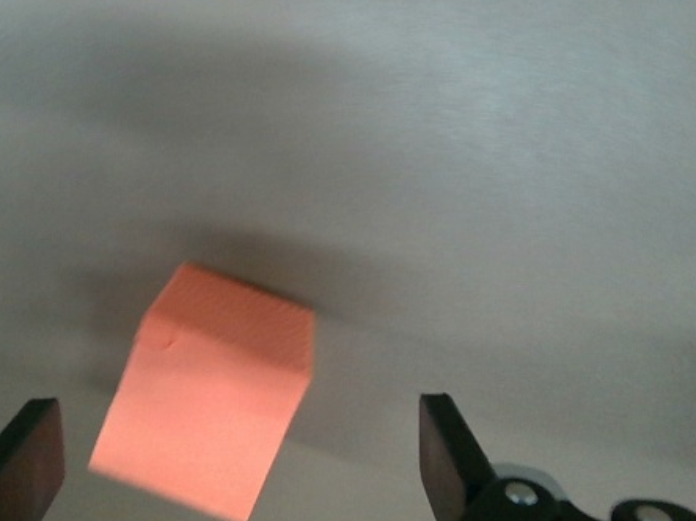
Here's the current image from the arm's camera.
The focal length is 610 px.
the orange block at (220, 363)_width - 5.8 centimetres
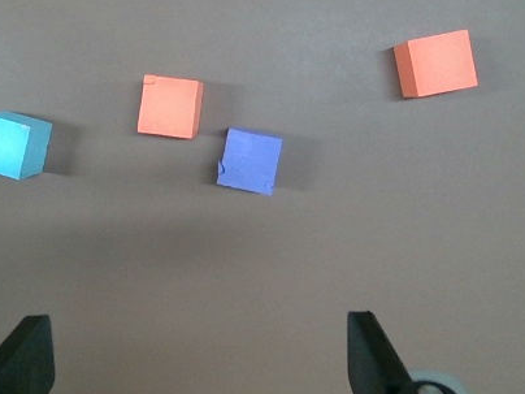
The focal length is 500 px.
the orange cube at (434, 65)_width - 7.6 centimetres
